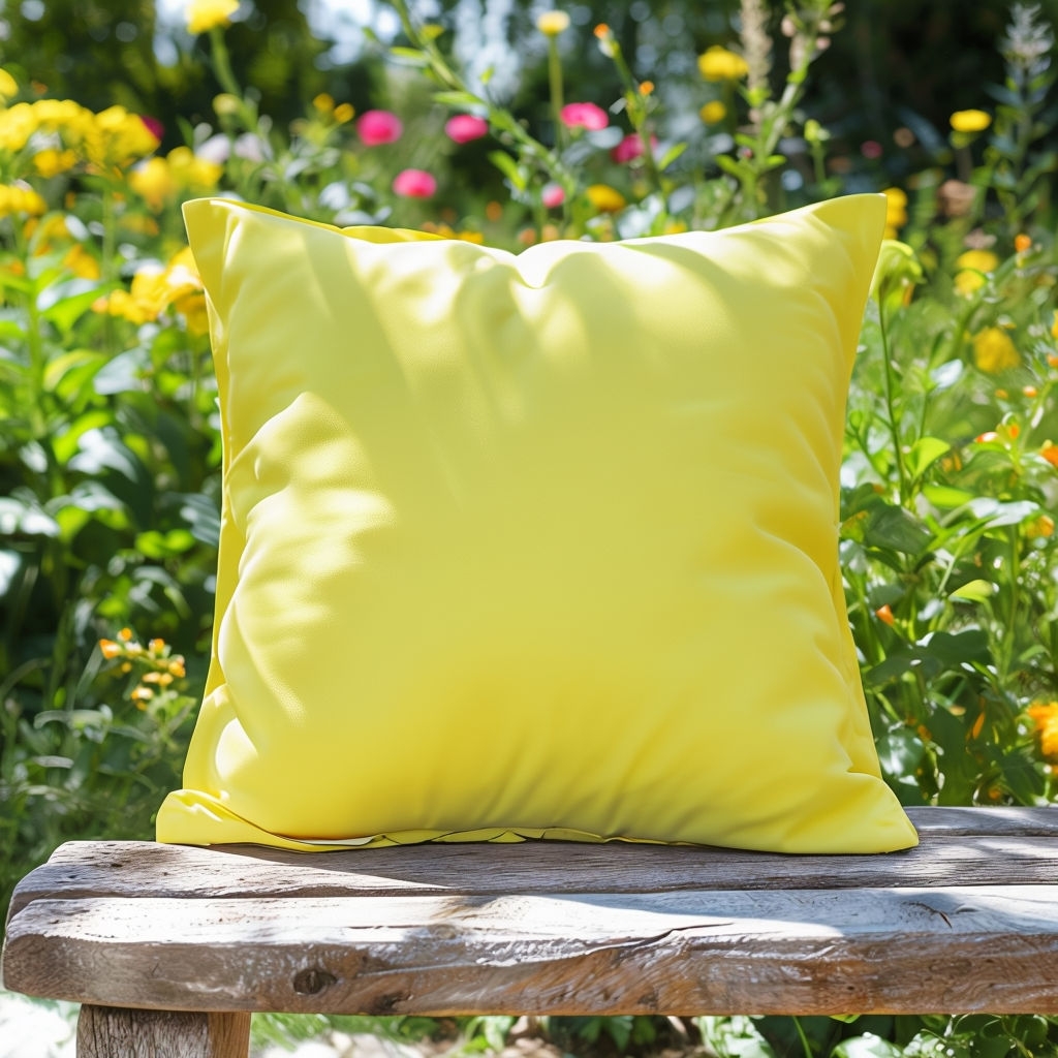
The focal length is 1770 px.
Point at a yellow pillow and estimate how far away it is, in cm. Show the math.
Pixel: (533, 538)
Opposite edges: (221, 533), (835, 549)
Size in the image = √((835 - 221)² + (549 - 533)²) = 614 px
Physical size ≈ 36.6 cm
Distance = focal length × physical size / size in the image = 1770 × 36.6 / 614 = 105.5 cm
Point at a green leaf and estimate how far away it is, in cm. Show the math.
Pixel: (895, 530)
Opposite edges: (867, 520), (931, 541)
Size in the image = √((931 - 867)² + (541 - 520)²) = 67 px
Physical size ≈ 4.8 cm
Distance = focal length × physical size / size in the image = 1770 × 4.8 / 67 = 126.8 cm
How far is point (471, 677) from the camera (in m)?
1.026
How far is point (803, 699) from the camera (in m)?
1.041
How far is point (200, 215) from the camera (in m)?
1.127
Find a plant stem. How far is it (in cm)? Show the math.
Pixel: (891, 406)
Opposite edges: (878, 303), (904, 503)
Size in the image = √((904 - 878)² + (503 - 303)²) = 202 px
Physical size ≈ 14.9 cm
Distance = focal length × physical size / size in the image = 1770 × 14.9 / 202 = 130.6 cm
